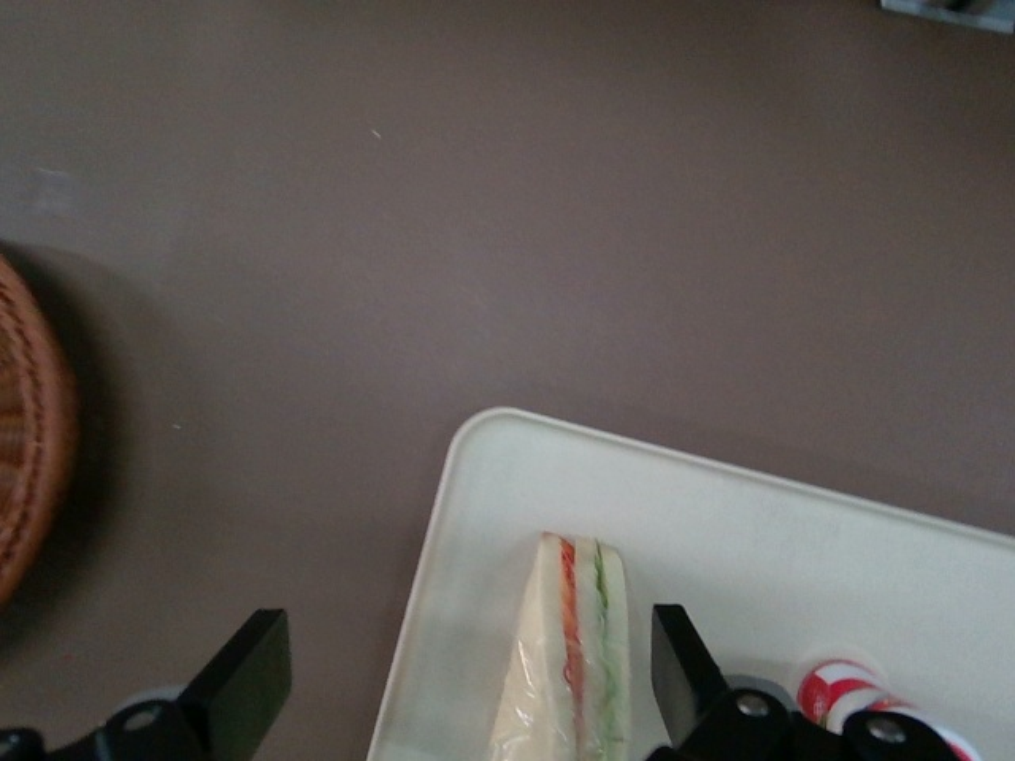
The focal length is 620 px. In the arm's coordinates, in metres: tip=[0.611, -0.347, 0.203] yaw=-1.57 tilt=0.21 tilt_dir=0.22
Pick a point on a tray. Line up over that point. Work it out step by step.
Tray: pixel (790, 574)
Going straight down, the gripper lands at: (506, 491)
Offset right in the picture ≈ 0.163 m
Offset up in the picture ≈ -0.048 m
Picture right, in the arm's axes = (cos(yaw), sin(yaw)) = (cos(-1.57), sin(-1.57)) = (0.001, -1.000)
Picture up, in the arm's axes = (-sin(yaw), cos(yaw)) = (1.000, 0.001)
Move = offset right × picture right + offset up × picture up = 0.163 × (0.001, -1.000) + (-0.048) × (1.000, 0.001) = (-0.048, -0.163) m
New position = tip + move = (0.611, -0.347) + (-0.048, -0.163) = (0.563, -0.510) m
Length of the move = √((-0.048)² + (-0.163)²) = 0.170 m
Lined up to begin with (within 0.02 m)? 0.170 ≥ 0.02, so no
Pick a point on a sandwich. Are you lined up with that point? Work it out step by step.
Sandwich: pixel (565, 698)
Going straight down, the gripper lands at: (506, 491)
Offset right in the picture ≈ 0.031 m
Offset up in the picture ≈ -0.097 m
Picture right, in the arm's axes = (cos(yaw), sin(yaw)) = (cos(-1.57), sin(-1.57)) = (0.001, -1.000)
Picture up, in the arm's axes = (-sin(yaw), cos(yaw)) = (1.000, 0.001)
Move = offset right × picture right + offset up × picture up = 0.031 × (0.001, -1.000) + (-0.097) × (1.000, 0.001) = (-0.097, -0.031) m
New position = tip + move = (0.611, -0.347) + (-0.097, -0.031) = (0.514, -0.378) m
Length of the move = √((-0.097)² + (-0.031)²) = 0.102 m
Lined up (within 0.02 m)? 0.102 ≥ 0.02, so no
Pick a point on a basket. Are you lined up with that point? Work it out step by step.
Basket: pixel (37, 384)
Going straight down, the gripper lands at: (506, 491)
Offset right in the picture ≈ -0.252 m
Offset up in the picture ≈ 0.065 m
Picture right, in the arm's axes = (cos(yaw), sin(yaw)) = (cos(-1.57), sin(-1.57)) = (0.001, -1.000)
Picture up, in the arm's axes = (-sin(yaw), cos(yaw)) = (1.000, 0.001)
Move = offset right × picture right + offset up × picture up = -0.252 × (0.001, -1.000) + 0.065 × (1.000, 0.001) = (0.065, 0.252) m
New position = tip + move = (0.611, -0.347) + (0.065, 0.252) = (0.676, -0.095) m
Length of the move = √(0.065² + 0.252²) = 0.260 m
Lined up (within 0.02 m)? 0.260 ≥ 0.02, so no
